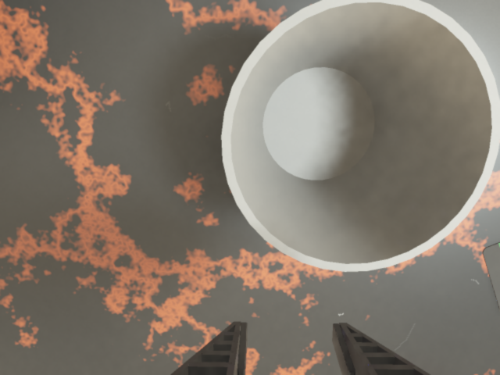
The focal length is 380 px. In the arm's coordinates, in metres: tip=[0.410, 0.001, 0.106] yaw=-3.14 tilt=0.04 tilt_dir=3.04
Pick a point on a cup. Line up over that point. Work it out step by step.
Cup: pixel (361, 132)
Going straight down, the gripper lands at: (271, 232)
Gap right in the picture ≈ 0.046 m
Gap up in the picture ≈ 0.056 m
Picture right, in the arm's axes = (cos(yaw), sin(yaw)) = (cos(-3.14), sin(-3.14)) = (-1.000, -0.002)
Picture up, in the arm's axes = (-sin(yaw), cos(yaw)) = (0.002, -1.000)
Move = gap right × picture right + gap up × picture up = 0.046 × (-1.000, -0.002) + 0.056 × (0.002, -1.000) = (-0.046, -0.056) m
Goal = tip + move = (0.410, 0.001) + (-0.046, -0.056) = (0.364, -0.055) m
Length of the move = √((-0.046)² + (-0.056)²) = 0.072 m
Lined up before moving (within 0.02 m)? 0.072 ≥ 0.02, so no
